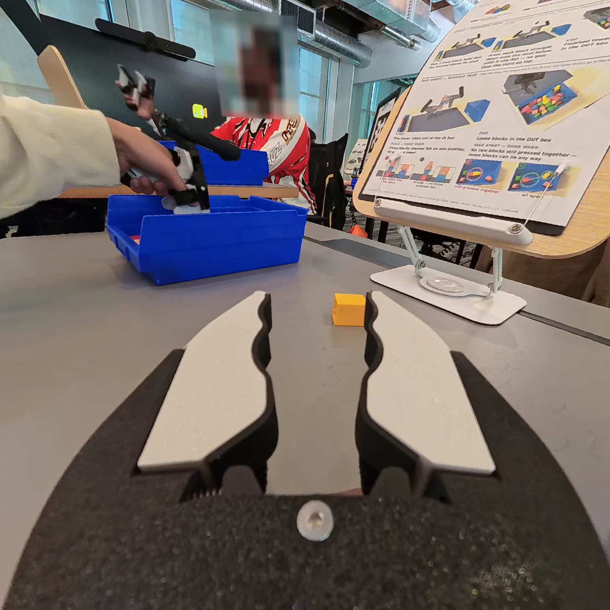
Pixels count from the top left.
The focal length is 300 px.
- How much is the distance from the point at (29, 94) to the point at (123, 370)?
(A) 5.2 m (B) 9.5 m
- (A) 5.2 m
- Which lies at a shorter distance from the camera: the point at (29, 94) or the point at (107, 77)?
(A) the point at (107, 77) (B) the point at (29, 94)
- (A) the point at (107, 77)
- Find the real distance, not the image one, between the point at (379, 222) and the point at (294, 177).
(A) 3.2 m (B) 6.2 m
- (A) 3.2 m
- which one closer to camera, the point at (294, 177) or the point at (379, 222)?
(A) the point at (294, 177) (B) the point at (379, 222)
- (A) the point at (294, 177)
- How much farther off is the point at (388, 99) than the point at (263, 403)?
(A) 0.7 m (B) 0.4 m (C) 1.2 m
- (C) 1.2 m
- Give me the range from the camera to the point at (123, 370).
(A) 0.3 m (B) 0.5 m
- (A) 0.3 m
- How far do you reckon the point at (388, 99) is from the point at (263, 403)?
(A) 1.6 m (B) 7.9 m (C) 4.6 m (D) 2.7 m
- (A) 1.6 m
